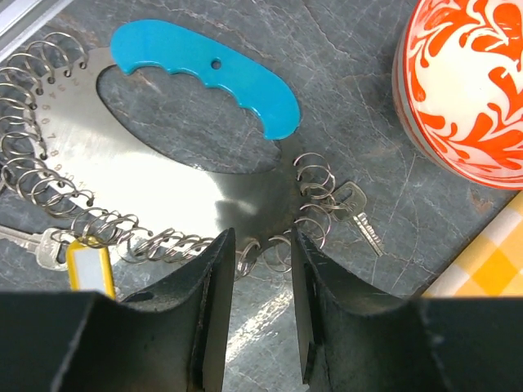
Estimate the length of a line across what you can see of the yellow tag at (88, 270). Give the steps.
Physical span: about 2.3 cm
Opposite edges: (69, 273), (110, 267)
Span in pixels = sqrt((110 - 69)^2 + (273 - 267)^2) = 41 px
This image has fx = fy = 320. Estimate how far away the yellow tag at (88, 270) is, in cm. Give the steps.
Distance = focal length * physical span / span in pixels = 320 * 2.3 / 41 = 18.0 cm
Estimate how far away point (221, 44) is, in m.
0.19
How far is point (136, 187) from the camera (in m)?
0.19
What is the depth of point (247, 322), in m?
0.20
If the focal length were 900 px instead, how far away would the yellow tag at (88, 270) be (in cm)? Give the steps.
Distance = focal length * physical span / span in pixels = 900 * 2.3 / 41 = 50.5 cm
